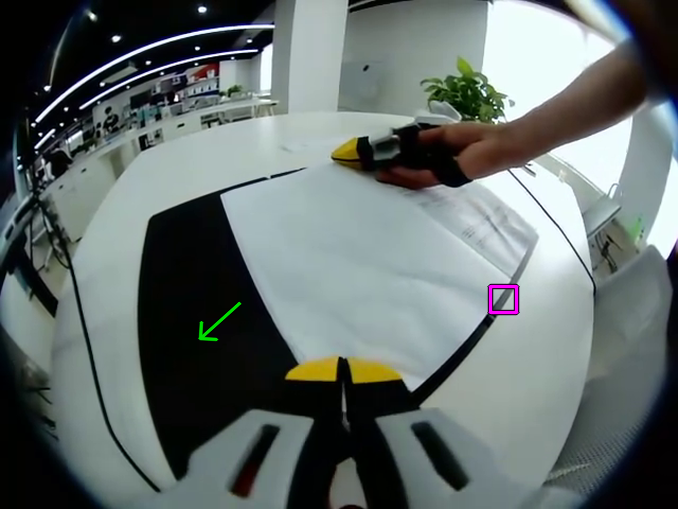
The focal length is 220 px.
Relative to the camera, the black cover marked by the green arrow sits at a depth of 12.0 cm.
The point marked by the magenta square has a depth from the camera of 16.4 cm.
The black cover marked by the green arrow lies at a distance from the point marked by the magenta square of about 24.8 cm.
